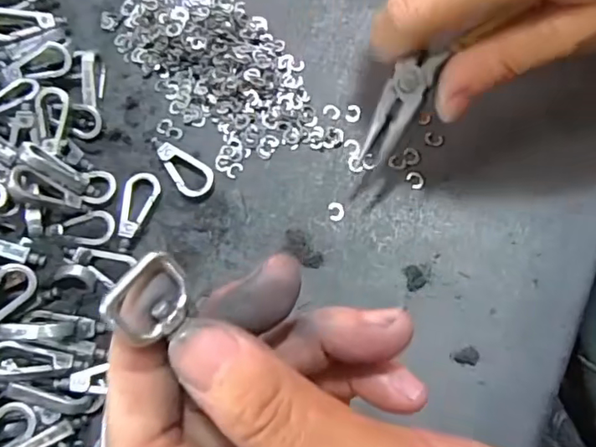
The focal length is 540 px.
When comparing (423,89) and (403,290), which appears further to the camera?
(403,290)

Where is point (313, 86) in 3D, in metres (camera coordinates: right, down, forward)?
(0.007, -0.064, 0.252)

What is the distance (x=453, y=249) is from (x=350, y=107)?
79 mm

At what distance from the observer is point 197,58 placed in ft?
0.837

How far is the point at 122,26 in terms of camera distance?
272 mm

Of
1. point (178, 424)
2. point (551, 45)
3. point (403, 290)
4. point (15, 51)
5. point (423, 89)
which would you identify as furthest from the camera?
point (15, 51)

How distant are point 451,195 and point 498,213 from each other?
21 millimetres

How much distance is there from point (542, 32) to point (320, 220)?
0.360 ft

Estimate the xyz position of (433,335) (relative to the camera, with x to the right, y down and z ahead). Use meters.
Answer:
(0.054, 0.045, 0.216)

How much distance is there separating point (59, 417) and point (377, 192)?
15.9 centimetres

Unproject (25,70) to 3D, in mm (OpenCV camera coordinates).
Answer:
(-130, -73, 256)

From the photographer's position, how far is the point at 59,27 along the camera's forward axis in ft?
0.885

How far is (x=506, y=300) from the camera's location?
0.218 meters

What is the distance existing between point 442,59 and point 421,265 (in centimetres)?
8.3

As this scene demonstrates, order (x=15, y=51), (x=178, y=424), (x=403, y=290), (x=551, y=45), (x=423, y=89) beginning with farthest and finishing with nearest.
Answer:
1. (x=15, y=51)
2. (x=403, y=290)
3. (x=423, y=89)
4. (x=551, y=45)
5. (x=178, y=424)

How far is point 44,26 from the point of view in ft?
0.869

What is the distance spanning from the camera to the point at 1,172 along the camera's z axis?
23.1 cm

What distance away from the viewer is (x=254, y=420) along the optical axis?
0.114 m

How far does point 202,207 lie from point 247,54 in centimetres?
7.6

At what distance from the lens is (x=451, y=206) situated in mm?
230

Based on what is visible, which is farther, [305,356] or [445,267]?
[445,267]

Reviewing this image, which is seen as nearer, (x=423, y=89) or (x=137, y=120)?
(x=423, y=89)

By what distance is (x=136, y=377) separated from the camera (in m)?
0.127
